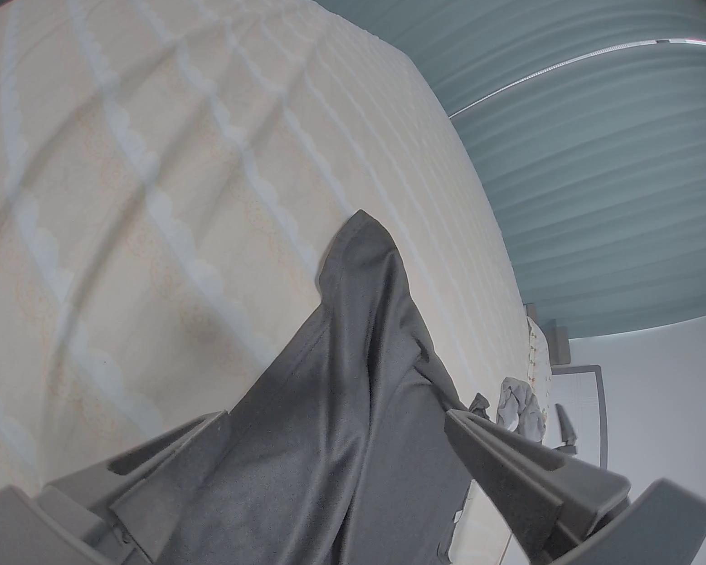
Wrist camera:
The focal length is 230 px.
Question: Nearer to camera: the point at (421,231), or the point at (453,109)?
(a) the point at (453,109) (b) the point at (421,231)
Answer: (b) the point at (421,231)

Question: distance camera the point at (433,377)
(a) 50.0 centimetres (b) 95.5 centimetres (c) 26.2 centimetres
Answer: (c) 26.2 centimetres

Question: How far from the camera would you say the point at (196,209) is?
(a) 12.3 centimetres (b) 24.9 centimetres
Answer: (a) 12.3 centimetres

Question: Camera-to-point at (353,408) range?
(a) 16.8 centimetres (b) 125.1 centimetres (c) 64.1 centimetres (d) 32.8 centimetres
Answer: (a) 16.8 centimetres

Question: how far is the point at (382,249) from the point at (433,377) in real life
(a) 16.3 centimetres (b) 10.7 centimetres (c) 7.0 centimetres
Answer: (a) 16.3 centimetres

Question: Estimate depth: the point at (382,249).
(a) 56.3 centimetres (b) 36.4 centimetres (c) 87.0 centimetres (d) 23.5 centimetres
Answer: (d) 23.5 centimetres

